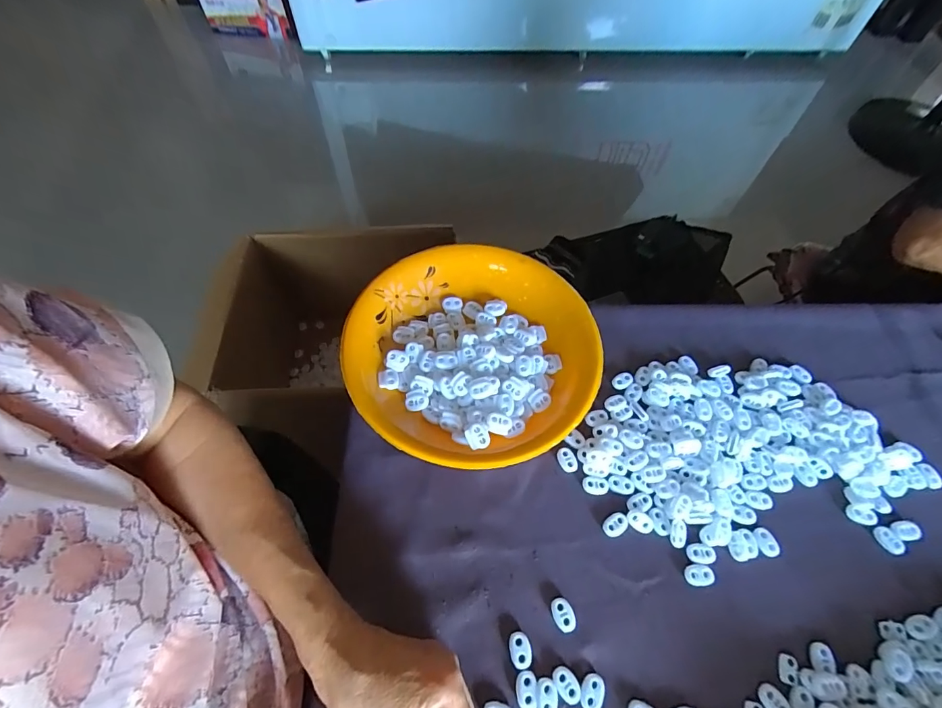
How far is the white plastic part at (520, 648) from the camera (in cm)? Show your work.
Opposite edges: (517, 631), (524, 670)
Physical size ≈ 2.9 cm
Size in the image = √((524 − 517)² + (670 − 631)²) = 40 px
Focal length ≈ 420 px
Distance from the camera = focal length × physical size / size in the image = 420 × 2.9 / 40 = 30.4 cm
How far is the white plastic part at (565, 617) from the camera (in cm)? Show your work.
Opposite edges: (556, 597), (570, 632)
Physical size ≈ 2.9 cm
Size in the image = √((570 − 556)² + (632 − 597)²) = 38 px
Distance from the camera = focal length × physical size / size in the image = 420 × 2.9 / 38 = 32.1 cm
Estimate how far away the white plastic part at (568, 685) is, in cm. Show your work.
Opposite edges: (558, 666), (576, 705)
Physical size ≈ 3.0 cm
Size in the image = √((576 − 558)² + (705 − 666)²) = 43 px
Distance from the camera = focal length × physical size / size in the image = 420 × 3.0 / 43 = 29.3 cm
